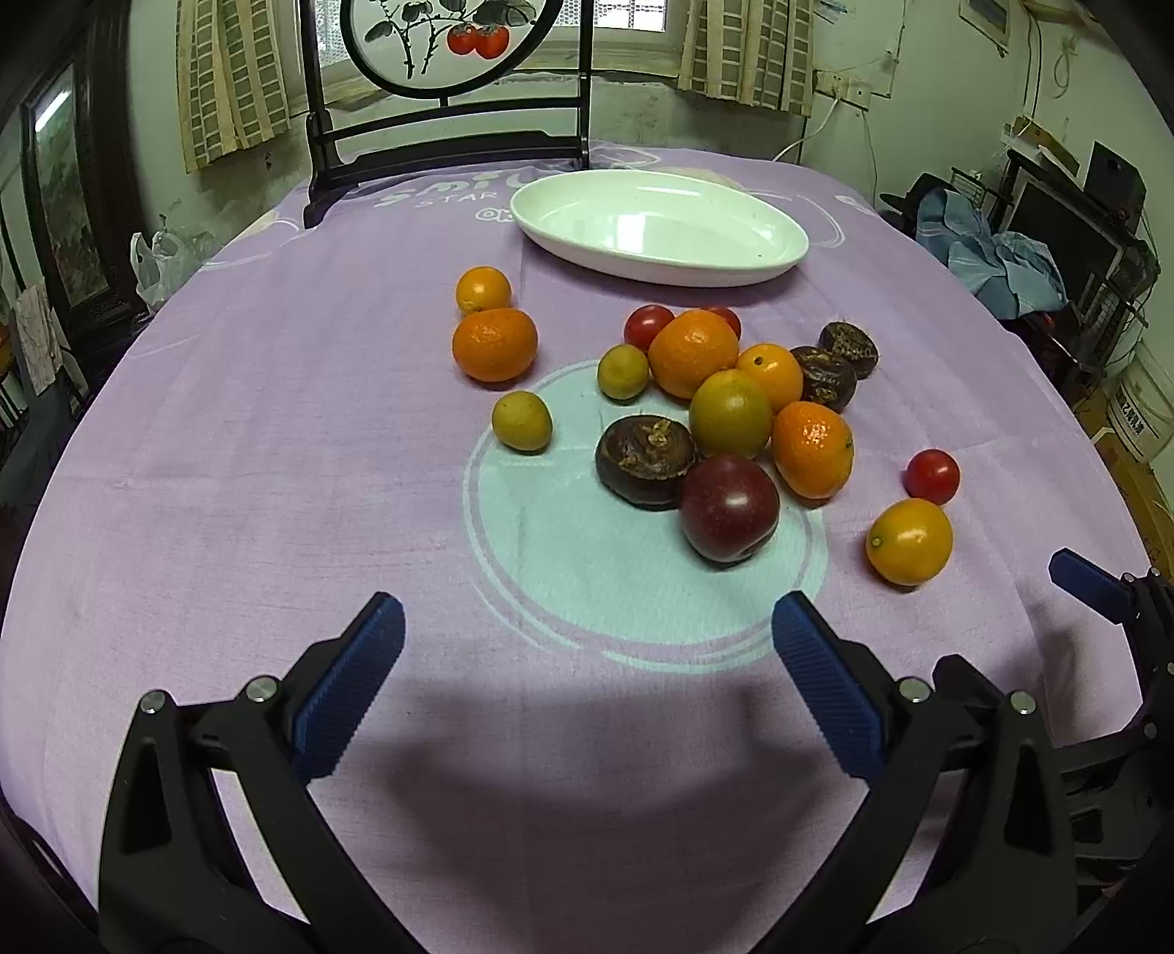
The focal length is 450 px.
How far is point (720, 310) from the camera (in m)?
0.243
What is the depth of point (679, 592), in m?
0.160
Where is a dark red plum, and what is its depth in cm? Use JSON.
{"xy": [728, 507], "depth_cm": 14.9}
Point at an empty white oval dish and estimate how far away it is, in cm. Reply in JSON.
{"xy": [660, 227], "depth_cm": 36.3}
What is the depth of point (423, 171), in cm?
47.1
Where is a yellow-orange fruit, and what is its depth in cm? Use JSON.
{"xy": [908, 541], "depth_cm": 14.3}
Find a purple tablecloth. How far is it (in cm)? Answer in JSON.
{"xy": [257, 456], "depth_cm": 19.2}
